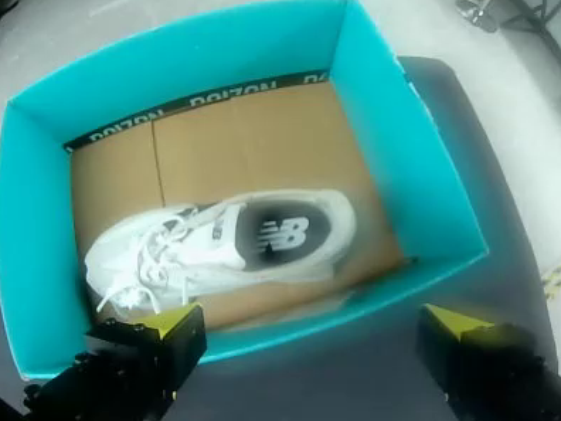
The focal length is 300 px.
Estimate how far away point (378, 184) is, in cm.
35.4
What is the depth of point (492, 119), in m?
1.44
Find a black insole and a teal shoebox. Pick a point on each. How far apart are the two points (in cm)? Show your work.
Black insole: pixel (278, 233), depth ≈ 22.5 cm
Teal shoebox: pixel (213, 51), depth ≈ 28.3 cm
Difference across the image ≈ 20.3 cm
Depth difference = 28.3 - 22.5 = 5.8 cm
Straight-line distance = √(difference across the image² + depth difference²) = √(20.3² + 5.8²) = 21.1 cm
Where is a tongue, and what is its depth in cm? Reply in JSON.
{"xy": [208, 245], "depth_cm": 21.6}
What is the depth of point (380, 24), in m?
1.52
